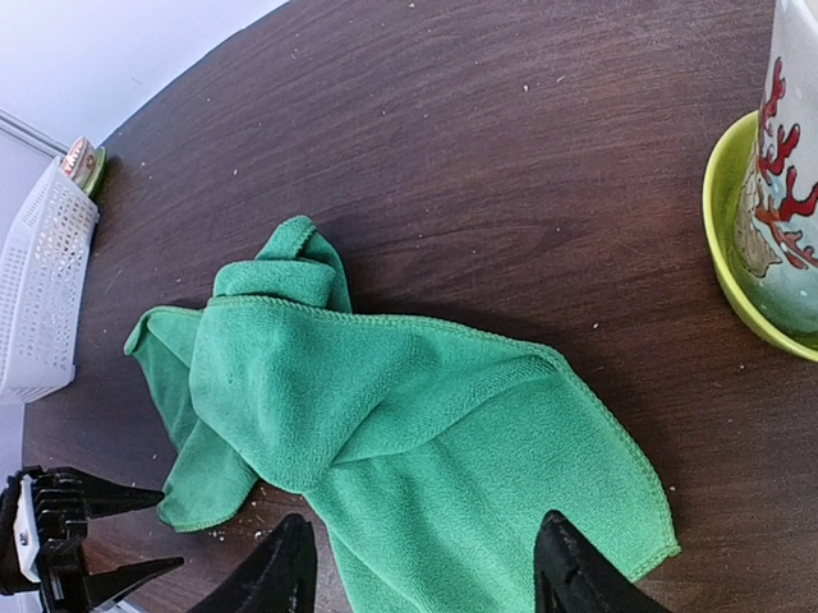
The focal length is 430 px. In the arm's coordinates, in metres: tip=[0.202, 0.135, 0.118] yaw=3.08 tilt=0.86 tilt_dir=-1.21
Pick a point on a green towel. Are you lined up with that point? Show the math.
Green towel: at (430, 437)
Spot straight below the gripper: (523, 492)
Gap right in the image ~ -0.042 m
Gap up in the image ~ 0.028 m
Image right, in the arm's axes = (cos(yaw), sin(yaw)) = (cos(3.08), sin(3.08)) = (-0.998, 0.062)
Image up, in the arm's axes = (-sin(yaw), cos(yaw)) = (-0.062, -0.998)
Move = gap right * image right + gap up * image up = -0.042 * (-0.998, 0.062) + 0.028 * (-0.062, -0.998) = (0.040, -0.031) m
Target = tip + move = (0.202, 0.135) + (0.040, -0.031) = (0.242, 0.104) m
Length of the move = sqrt(0.040**2 + (-0.031)**2) = 0.051 m
Lined up (within 0.02 m)? 0.051 >= 0.02, so no
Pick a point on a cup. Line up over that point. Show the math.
Cup: at (773, 262)
Spot straight below the gripper: (523, 492)
Gap right in the image ~ 0.110 m
Gap up in the image ~ 0.069 m
Image right, in the arm's axes = (cos(yaw), sin(yaw)) = (cos(3.08), sin(3.08)) = (-0.998, 0.062)
Image up, in the arm's axes = (-sin(yaw), cos(yaw)) = (-0.062, -0.998)
Move = gap right * image right + gap up * image up = 0.110 * (-0.998, 0.062) + 0.069 * (-0.062, -0.998) = (-0.114, -0.062) m
Target = tip + move = (0.202, 0.135) + (-0.114, -0.062) = (0.088, 0.073) m
Length of the move = sqrt((-0.114)**2 + (-0.062)**2) = 0.130 m
Lined up before moving (within 0.02 m)? 0.130 >= 0.02, so no
